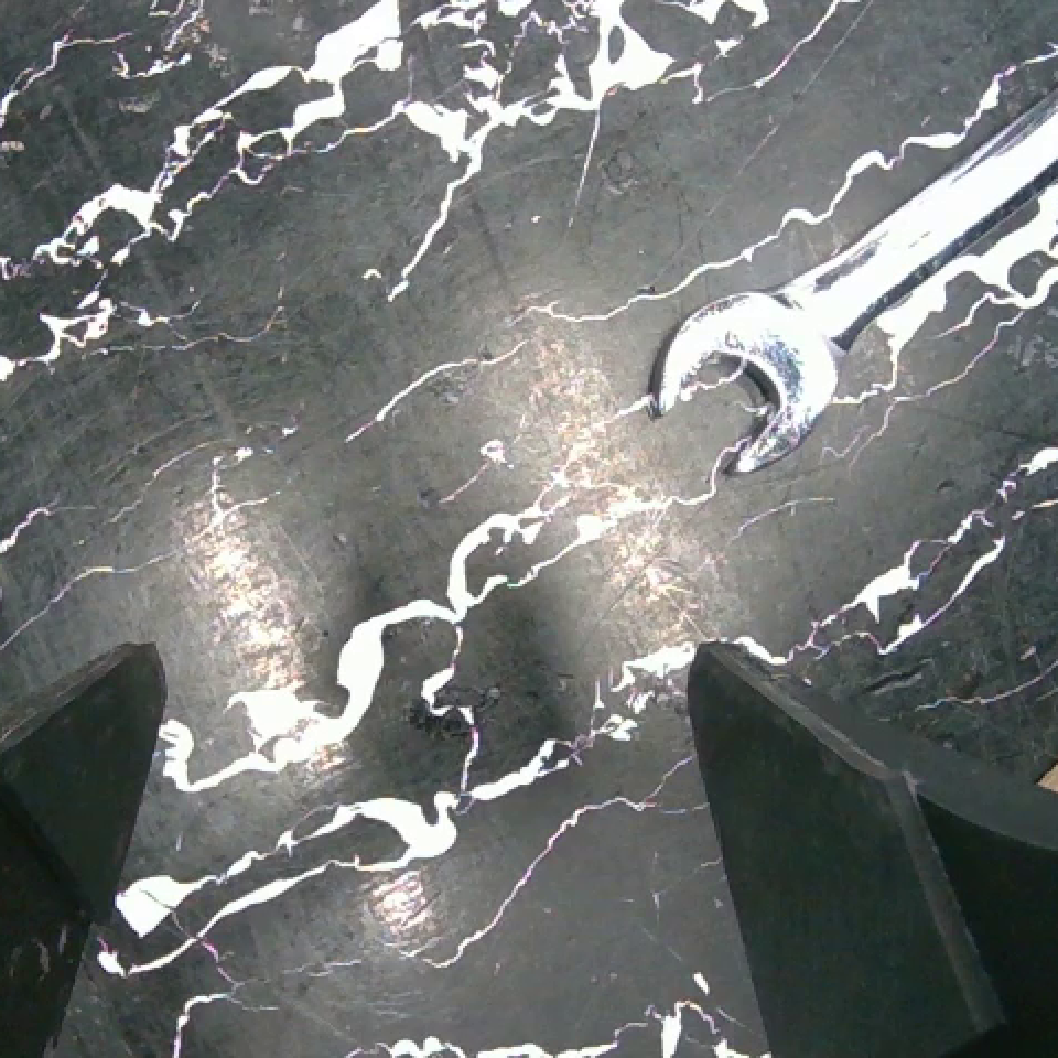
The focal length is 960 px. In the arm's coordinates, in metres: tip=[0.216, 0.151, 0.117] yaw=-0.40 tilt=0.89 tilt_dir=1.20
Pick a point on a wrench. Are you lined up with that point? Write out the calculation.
Wrench: at (781, 331)
Where the gripper would land if it went straight down: (434, 617)
Offset right in the image ≈ 0.090 m
Offset up in the image ≈ 0.074 m
Image right, in the arm's axes = (cos(yaw), sin(yaw)) = (cos(-0.40), sin(-0.40)) = (0.921, -0.389)
Image up, in the arm's axes = (-sin(yaw), cos(yaw)) = (0.389, 0.921)
Move = offset right · image right + offset up · image up = 0.090 · (0.921, -0.389) + 0.074 · (0.389, 0.921) = (0.112, 0.033) m
New position = tip + move = (0.216, 0.151) + (0.112, 0.033) = (0.328, 0.184) m
Length of the move = √(0.112² + 0.033²) = 0.117 m
Lined up (within 0.02 m)? 0.117 ≥ 0.02, so no
